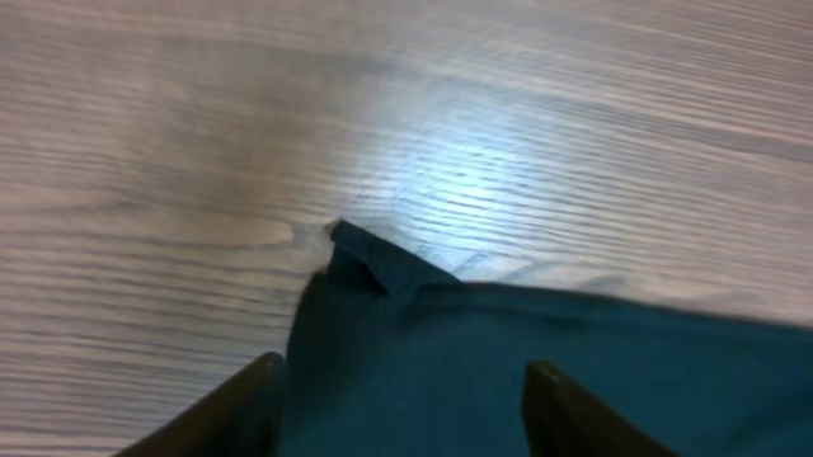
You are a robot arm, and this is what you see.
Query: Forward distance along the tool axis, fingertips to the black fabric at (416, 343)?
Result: Approximately 0.104 metres.
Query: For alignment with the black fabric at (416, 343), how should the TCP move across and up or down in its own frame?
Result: 0.005 metres to the right and 0.082 metres down.
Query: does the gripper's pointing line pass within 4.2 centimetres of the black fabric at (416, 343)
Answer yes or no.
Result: no
